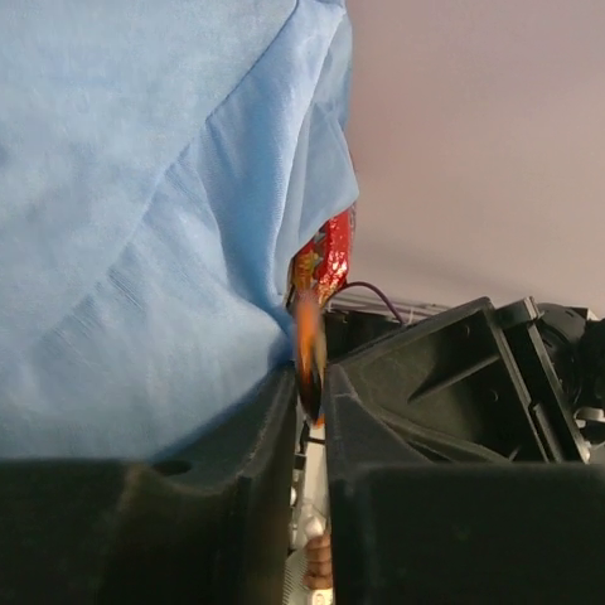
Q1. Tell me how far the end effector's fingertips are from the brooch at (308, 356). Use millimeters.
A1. 5 millimeters in a straight line.

